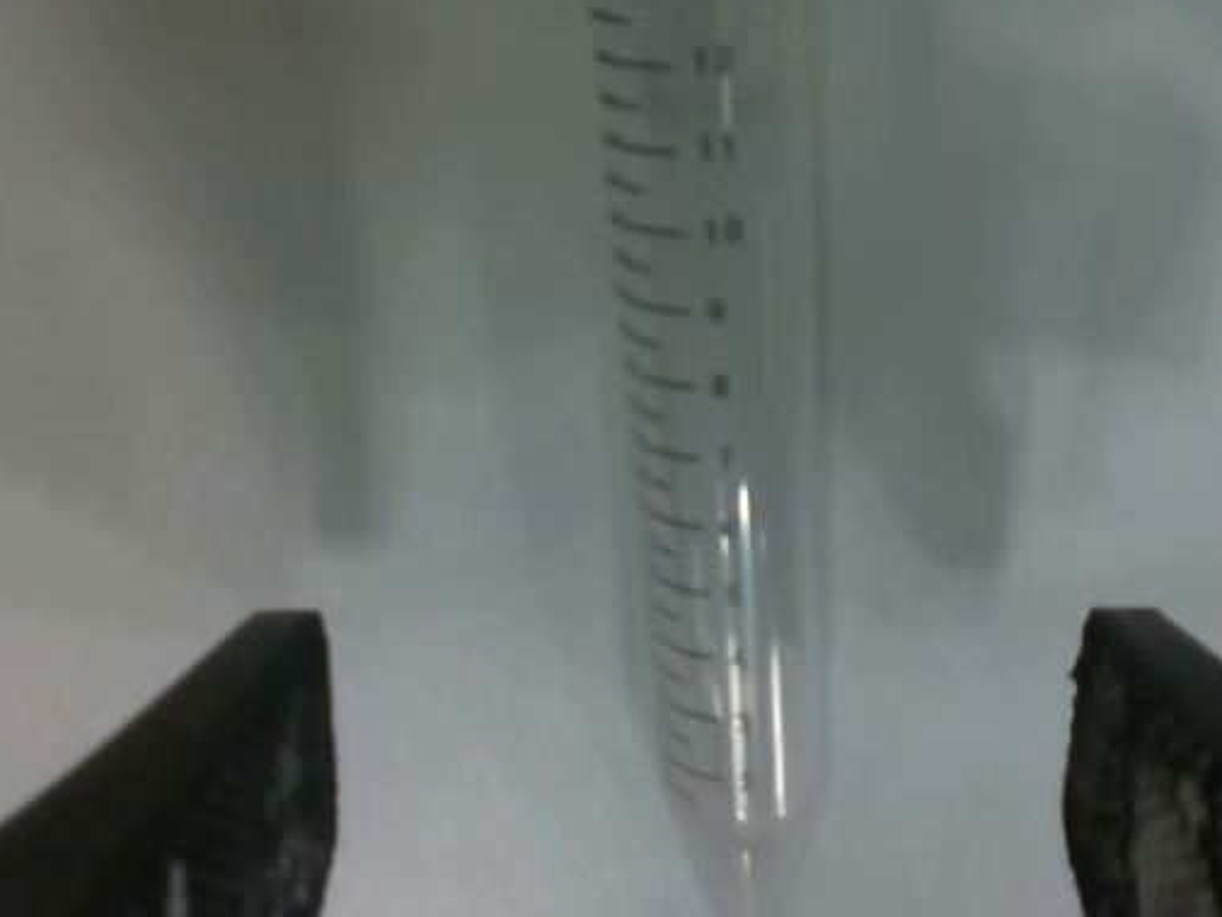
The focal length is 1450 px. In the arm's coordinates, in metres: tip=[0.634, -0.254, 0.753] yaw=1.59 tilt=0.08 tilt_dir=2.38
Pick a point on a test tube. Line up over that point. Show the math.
Test tube: pixel (700, 364)
Spot straight below the gripper: (676, 561)
Offset right in the picture ~ 0.002 m
Offset up in the picture ~ 0.021 m
Picture right, in the arm's axes = (cos(yaw), sin(yaw)) = (cos(1.59), sin(1.59)) = (-0.019, 1.000)
Picture up, in the arm's axes = (-sin(yaw), cos(yaw)) = (-1.000, -0.019)
Move = offset right * picture right + offset up * picture up = 0.002 * (-0.019, 1.000) + 0.021 * (-1.000, -0.019) = (-0.021, 0.002) m
Target = tip + move = (0.634, -0.254) + (-0.021, 0.002) = (0.613, -0.252) m
Distance to move = sqrt((-0.021)**2 + 0.002**2) = 0.021 m
Lined up before the move (within 0.02 m)? 0.021 >= 0.02, so no
